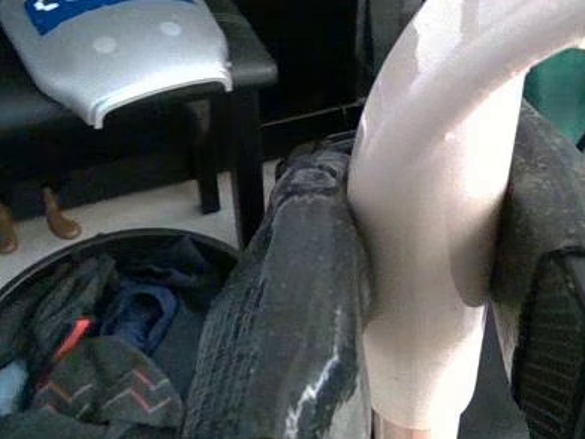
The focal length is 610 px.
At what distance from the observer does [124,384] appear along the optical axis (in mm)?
532

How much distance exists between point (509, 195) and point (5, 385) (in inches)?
22.25

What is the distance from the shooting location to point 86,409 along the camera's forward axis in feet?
1.729

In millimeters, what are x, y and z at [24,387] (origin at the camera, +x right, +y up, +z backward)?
(-227, -142, -553)

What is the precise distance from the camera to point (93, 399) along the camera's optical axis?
1.740 feet

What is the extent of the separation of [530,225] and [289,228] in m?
0.027

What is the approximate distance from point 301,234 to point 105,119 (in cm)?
46.3

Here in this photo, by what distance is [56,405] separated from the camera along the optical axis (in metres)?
0.532

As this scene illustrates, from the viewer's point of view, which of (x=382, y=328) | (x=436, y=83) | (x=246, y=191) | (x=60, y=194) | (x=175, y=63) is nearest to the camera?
(x=436, y=83)

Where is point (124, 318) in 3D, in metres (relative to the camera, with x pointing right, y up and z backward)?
(-0.152, -0.090, -0.582)

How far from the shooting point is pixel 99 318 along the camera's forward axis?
58.6 centimetres

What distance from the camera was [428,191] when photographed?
67 mm

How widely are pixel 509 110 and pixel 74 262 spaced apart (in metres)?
0.628

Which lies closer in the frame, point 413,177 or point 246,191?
point 413,177

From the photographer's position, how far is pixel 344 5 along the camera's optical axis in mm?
961

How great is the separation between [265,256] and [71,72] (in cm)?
49.1

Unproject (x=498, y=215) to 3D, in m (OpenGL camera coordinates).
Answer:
(0.026, 0.001, -0.074)

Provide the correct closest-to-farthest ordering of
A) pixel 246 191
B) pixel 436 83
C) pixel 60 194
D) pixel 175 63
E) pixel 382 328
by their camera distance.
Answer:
pixel 436 83 → pixel 382 328 → pixel 175 63 → pixel 246 191 → pixel 60 194

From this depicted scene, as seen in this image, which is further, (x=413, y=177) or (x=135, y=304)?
(x=135, y=304)

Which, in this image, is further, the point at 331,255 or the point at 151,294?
the point at 151,294

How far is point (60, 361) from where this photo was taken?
1.815ft

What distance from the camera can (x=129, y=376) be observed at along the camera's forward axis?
53.6 centimetres

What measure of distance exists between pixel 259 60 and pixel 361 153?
52.5 centimetres
